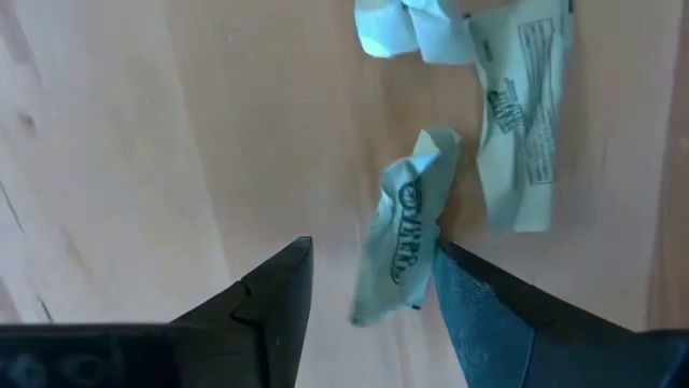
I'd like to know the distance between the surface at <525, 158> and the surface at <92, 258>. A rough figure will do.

Between the surface at <525, 158> and the surface at <92, 258>, the distance is 14 cm.

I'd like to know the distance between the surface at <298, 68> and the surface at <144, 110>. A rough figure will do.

Between the surface at <298, 68> and the surface at <144, 110>, the distance is 5 cm.

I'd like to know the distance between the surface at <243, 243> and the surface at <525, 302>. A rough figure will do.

Between the surface at <243, 243> and the surface at <525, 302>, the distance is 8 cm.

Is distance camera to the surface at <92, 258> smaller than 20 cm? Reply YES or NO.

YES

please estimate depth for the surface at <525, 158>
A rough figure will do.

The z-distance from the camera to the surface at <525, 158> is 9 cm.

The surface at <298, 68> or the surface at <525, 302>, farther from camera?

Depth comparison of the surface at <298, 68> and the surface at <525, 302>: the farther is the surface at <298, 68>.

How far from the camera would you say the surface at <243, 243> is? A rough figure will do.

The surface at <243, 243> has a depth from the camera of 11 cm.

